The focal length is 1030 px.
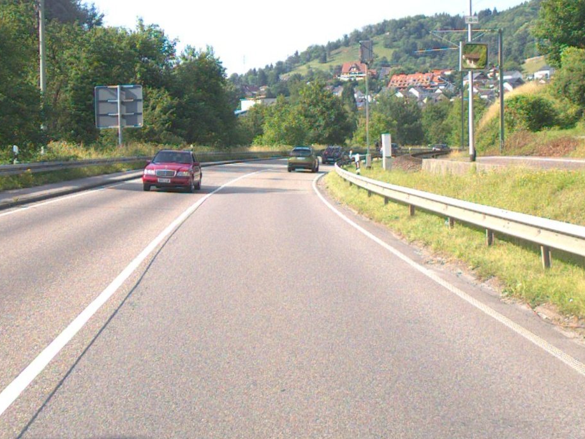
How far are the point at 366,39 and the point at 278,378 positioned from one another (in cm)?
4526

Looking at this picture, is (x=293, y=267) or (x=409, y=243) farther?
(x=409, y=243)

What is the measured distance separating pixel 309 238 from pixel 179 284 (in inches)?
252

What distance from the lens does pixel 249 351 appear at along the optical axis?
7.86 metres

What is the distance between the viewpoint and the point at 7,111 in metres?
36.9

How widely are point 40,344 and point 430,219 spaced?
1180cm

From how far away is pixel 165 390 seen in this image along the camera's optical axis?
657 centimetres

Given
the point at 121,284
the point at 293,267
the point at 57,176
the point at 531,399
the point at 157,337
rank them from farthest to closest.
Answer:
the point at 57,176 → the point at 293,267 → the point at 121,284 → the point at 157,337 → the point at 531,399

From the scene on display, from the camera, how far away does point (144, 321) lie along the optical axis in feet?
29.6

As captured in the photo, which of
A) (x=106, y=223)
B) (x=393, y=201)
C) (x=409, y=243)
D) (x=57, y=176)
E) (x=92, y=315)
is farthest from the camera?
(x=57, y=176)

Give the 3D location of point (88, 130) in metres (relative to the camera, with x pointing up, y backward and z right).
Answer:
(5.40, -65.24, -13.00)

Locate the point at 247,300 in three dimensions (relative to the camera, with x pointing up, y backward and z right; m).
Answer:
(-0.78, -10.46, -0.46)

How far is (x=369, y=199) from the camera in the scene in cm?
2659

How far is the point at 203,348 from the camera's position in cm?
791

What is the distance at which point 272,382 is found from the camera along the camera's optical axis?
6.75 metres

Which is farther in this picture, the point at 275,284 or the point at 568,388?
the point at 275,284

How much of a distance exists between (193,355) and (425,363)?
1668 mm

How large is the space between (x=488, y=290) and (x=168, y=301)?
3.60 meters

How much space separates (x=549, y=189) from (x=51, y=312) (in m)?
9.74

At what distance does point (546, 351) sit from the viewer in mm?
7993

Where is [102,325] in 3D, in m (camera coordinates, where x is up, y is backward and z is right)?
(-0.86, -8.82, -1.62)

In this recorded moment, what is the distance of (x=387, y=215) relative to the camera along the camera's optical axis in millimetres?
21576

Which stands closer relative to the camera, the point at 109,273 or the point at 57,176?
the point at 109,273
